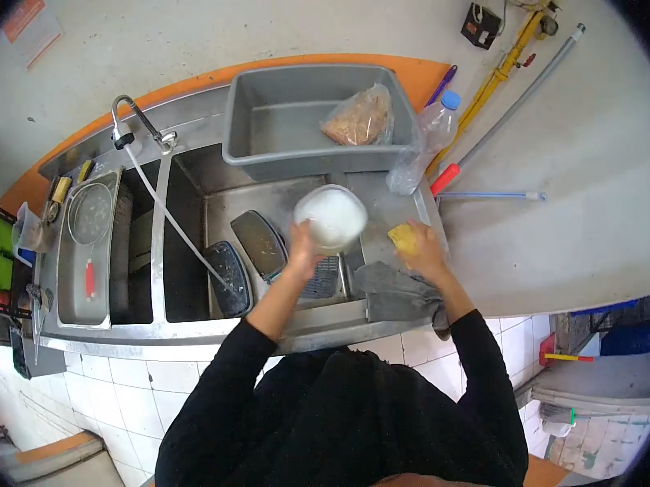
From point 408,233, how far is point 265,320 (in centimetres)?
37.9

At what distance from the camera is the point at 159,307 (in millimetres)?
504

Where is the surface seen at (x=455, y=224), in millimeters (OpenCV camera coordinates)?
(621, -90, 1071)

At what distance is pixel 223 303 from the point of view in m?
0.751

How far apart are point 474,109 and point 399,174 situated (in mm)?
447

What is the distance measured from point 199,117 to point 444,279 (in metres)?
0.819

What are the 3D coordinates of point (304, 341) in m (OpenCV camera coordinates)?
(-0.043, 0.209, 0.500)

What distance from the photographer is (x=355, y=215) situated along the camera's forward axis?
518 millimetres

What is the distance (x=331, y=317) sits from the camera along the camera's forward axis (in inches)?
20.68

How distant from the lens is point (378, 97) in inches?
24.01

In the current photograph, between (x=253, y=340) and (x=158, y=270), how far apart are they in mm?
342

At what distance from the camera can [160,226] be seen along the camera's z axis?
22.01 inches

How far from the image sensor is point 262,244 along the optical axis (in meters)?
0.837

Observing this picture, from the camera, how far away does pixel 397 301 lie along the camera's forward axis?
0.534 metres

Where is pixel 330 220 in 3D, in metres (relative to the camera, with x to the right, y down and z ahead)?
(0.012, -0.048, 0.517)

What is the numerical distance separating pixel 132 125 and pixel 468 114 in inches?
43.85

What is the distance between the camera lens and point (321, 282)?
0.855 metres
